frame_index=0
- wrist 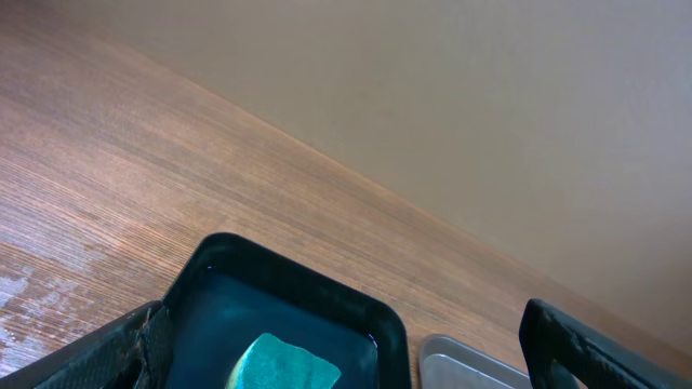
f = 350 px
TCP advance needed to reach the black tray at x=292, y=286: 17.0 cm
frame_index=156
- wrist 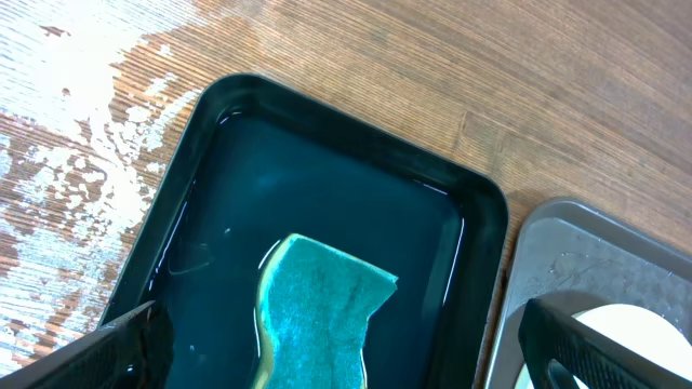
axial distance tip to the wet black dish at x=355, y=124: 12.0 cm
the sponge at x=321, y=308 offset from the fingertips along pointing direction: 6.7 cm
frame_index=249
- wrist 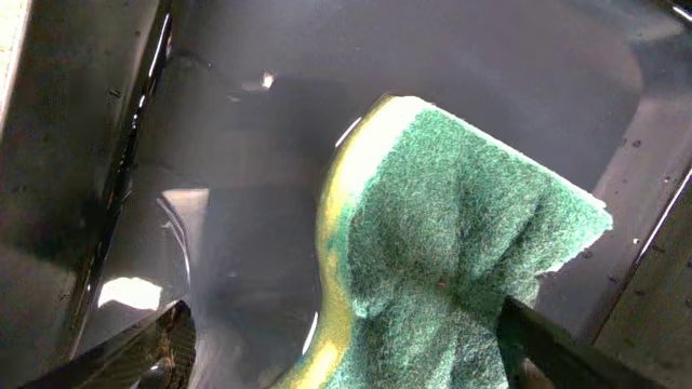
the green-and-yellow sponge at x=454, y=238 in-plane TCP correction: 2.7 cm to the right and 2.6 cm up
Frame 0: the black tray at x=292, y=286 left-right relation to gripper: left
